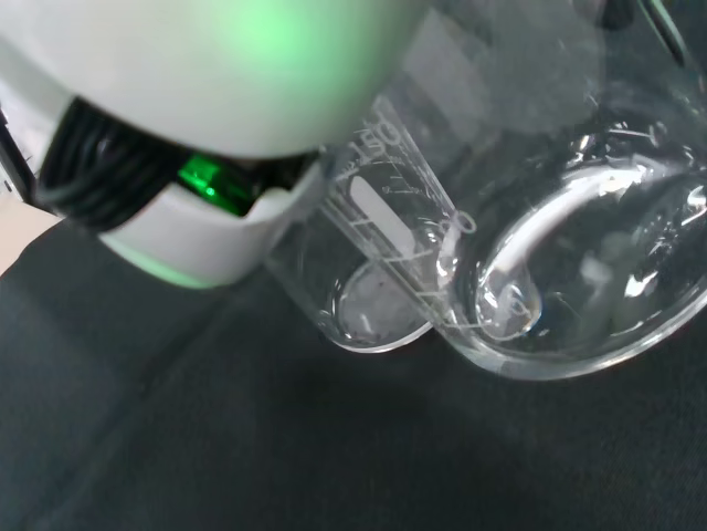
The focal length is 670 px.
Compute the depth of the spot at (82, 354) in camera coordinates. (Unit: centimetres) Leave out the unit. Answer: 34.7
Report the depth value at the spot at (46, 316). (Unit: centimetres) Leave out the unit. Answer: 39.4
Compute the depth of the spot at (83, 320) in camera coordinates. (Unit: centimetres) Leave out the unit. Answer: 37.2
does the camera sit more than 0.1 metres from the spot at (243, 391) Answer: Yes
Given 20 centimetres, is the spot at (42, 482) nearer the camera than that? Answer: No
